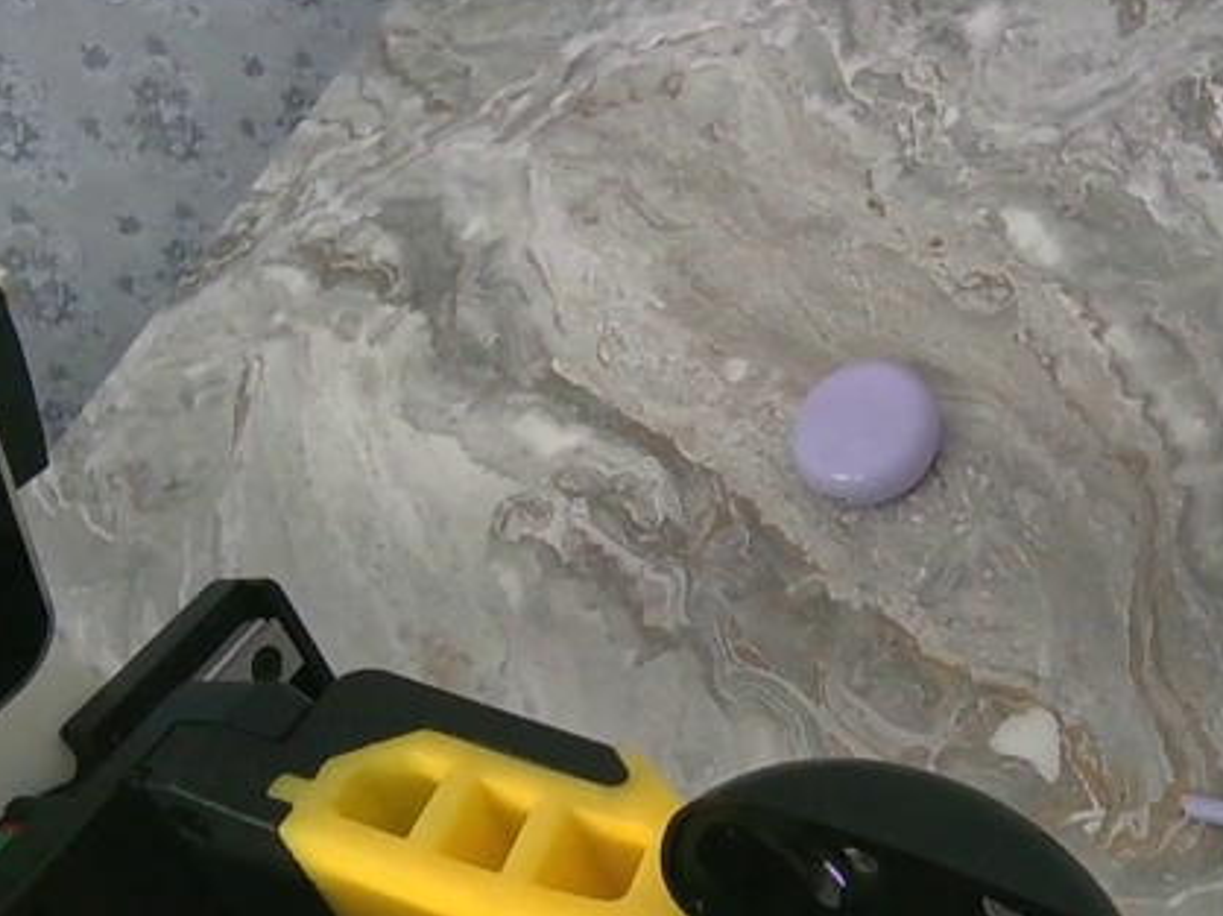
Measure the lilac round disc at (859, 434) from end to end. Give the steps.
True span ≈ 4.8 cm
Endpoints: (794, 434), (940, 434)
Span in pixels = 940 - 794 = 146 px
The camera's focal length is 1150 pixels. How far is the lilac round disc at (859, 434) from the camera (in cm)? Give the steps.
Depth = focal length * true span / span in pixels = 1150 * 4.8 / 146 = 37.8 cm
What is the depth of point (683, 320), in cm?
44.7
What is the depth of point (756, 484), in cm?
39.9
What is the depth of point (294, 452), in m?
0.512
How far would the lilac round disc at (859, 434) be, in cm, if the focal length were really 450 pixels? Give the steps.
Depth = focal length * true span / span in pixels = 450 * 4.8 / 146 = 14.8 cm
